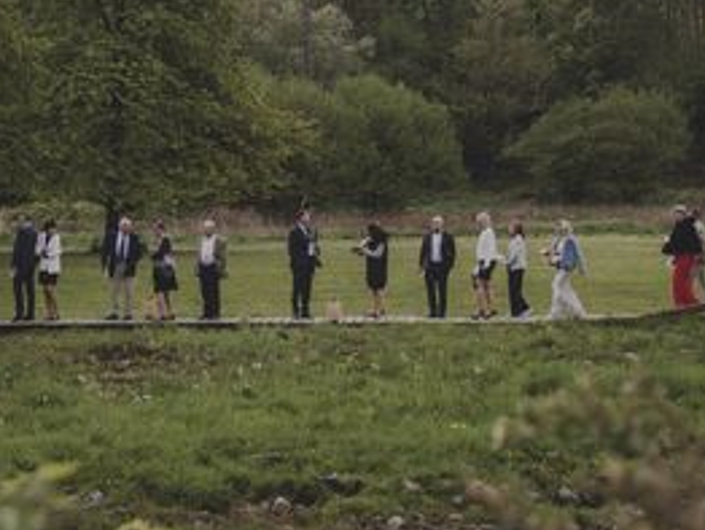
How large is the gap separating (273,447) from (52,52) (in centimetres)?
3427

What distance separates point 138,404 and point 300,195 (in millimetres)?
56730

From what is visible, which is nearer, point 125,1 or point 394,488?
point 394,488

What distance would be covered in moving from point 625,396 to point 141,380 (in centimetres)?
1787

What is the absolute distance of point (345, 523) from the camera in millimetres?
16075

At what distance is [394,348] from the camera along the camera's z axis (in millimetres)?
24302

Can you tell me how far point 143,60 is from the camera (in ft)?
162

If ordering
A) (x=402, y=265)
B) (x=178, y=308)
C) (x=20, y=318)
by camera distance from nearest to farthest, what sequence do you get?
(x=20, y=318) → (x=178, y=308) → (x=402, y=265)

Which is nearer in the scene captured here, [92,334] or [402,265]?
[92,334]

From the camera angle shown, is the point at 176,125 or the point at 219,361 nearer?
the point at 219,361

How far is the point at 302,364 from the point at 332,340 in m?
1.81

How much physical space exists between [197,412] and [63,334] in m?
6.72

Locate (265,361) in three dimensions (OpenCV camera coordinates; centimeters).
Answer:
(-147, 160, 2356)

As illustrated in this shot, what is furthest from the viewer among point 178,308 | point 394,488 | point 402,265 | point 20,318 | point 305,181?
point 305,181

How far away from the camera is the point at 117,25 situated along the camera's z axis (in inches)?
2014

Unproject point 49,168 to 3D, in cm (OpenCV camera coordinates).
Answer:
(-1079, -344, 4932)

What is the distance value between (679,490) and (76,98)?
4510 cm

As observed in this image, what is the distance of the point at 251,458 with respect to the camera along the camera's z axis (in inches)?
724

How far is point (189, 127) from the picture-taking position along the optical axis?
50.8 metres

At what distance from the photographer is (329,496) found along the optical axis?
17.3m

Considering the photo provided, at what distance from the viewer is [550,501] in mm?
16906

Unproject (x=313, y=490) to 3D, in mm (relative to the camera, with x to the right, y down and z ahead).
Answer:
(-492, 2745, 17441)

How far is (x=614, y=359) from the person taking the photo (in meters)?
23.4
